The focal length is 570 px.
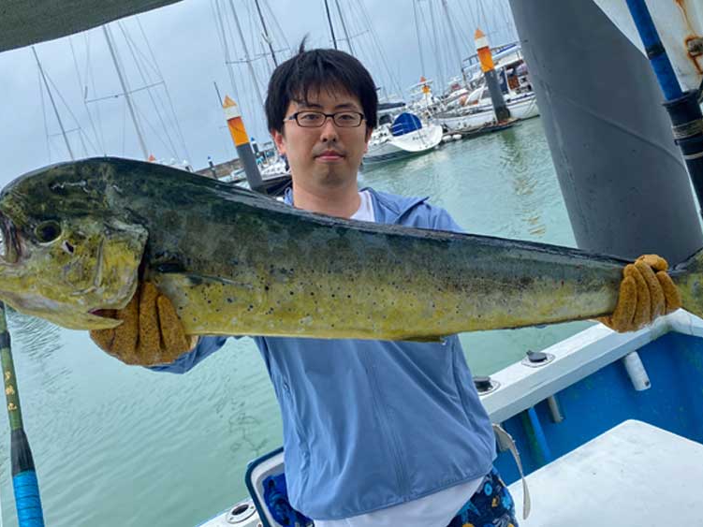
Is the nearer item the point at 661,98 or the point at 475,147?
the point at 661,98

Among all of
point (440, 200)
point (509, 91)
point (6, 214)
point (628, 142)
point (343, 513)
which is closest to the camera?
point (6, 214)

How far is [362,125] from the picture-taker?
1.90 meters

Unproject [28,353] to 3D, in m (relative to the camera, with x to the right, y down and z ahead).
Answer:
(-8.78, 2.45, 16.23)

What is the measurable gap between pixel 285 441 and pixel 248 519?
1.15m

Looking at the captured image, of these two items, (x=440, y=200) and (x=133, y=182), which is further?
(x=440, y=200)

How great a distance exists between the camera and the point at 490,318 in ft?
4.93

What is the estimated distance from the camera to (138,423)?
32.0ft

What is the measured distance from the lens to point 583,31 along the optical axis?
8.02 feet

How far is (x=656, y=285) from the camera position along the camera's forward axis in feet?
5.10

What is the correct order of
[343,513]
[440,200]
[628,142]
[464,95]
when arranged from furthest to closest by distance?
[464,95], [440,200], [628,142], [343,513]

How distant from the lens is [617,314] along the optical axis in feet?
5.19

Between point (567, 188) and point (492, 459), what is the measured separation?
1504 mm

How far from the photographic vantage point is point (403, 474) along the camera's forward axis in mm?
1646

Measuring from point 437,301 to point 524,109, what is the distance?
3859 cm

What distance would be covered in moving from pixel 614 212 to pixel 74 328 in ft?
7.33

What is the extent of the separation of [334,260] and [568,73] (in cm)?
169

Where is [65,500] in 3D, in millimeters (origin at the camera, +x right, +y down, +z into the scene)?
(-3904, 3250, 8134)

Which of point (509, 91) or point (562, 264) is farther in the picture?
point (509, 91)

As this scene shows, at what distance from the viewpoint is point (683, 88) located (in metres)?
1.75

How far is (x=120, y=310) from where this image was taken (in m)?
1.40

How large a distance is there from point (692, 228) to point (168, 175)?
2300mm

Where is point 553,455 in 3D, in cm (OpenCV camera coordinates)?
(131, 124, 361)
